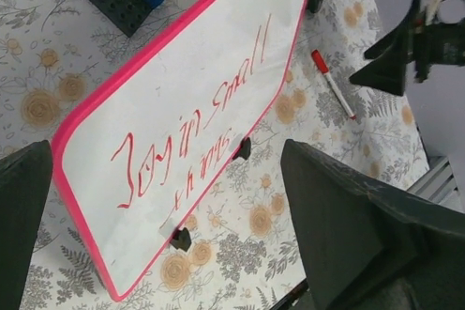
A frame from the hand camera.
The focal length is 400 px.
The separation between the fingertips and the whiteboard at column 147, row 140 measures 125 millimetres.
